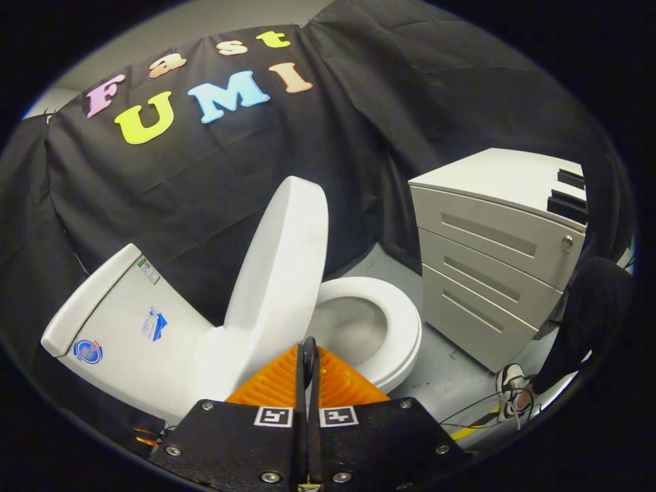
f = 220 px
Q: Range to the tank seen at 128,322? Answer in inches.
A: 8.4 in
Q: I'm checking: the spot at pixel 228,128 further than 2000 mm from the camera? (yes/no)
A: no
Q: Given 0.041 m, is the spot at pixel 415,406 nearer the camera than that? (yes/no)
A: no
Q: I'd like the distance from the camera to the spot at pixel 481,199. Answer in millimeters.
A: 275 mm
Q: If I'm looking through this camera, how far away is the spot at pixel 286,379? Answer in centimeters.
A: 9.6 cm
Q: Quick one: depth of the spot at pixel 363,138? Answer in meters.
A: 1.025 m
